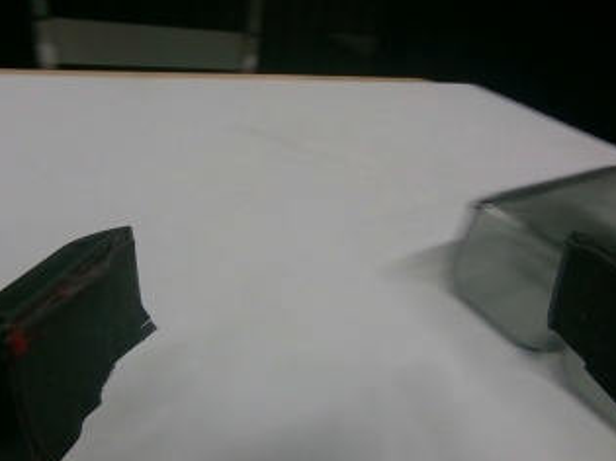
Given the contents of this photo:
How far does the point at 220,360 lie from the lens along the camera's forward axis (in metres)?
0.16

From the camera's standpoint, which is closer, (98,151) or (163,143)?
(98,151)

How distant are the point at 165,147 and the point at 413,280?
7.32 inches

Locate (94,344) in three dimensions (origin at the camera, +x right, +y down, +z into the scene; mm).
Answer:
(-37, 20, 73)

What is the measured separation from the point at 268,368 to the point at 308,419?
0.078 ft

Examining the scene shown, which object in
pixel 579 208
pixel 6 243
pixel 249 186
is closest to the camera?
pixel 6 243

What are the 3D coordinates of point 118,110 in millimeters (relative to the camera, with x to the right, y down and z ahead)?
(-146, -92, 324)

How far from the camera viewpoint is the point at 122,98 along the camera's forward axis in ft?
1.13

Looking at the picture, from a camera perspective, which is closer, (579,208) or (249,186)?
(249,186)

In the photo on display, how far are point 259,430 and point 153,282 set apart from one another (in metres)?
0.08

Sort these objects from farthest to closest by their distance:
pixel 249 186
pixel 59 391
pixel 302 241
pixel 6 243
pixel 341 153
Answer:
pixel 341 153
pixel 249 186
pixel 302 241
pixel 6 243
pixel 59 391

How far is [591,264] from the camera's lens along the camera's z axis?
8.4 centimetres

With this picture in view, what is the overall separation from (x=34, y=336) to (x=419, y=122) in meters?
0.44

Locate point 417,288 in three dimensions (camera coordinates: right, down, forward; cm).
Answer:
(5.5, 2.9, 21.5)

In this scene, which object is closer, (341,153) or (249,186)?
(249,186)

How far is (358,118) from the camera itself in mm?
416

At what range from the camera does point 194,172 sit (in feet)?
0.88

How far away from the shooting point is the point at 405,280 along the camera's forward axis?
0.714 ft

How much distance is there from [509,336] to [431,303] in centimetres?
3.8

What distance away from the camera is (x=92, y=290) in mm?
72

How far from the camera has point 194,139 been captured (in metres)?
0.31

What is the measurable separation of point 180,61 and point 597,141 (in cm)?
158.3

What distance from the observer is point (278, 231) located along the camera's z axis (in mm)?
232
